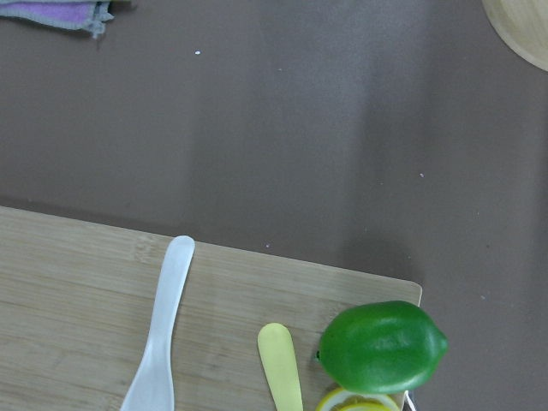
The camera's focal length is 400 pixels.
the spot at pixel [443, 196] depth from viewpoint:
10.7 inches
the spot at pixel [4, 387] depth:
10.6 inches
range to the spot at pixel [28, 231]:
10.8 inches
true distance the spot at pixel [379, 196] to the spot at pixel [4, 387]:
11.4 inches
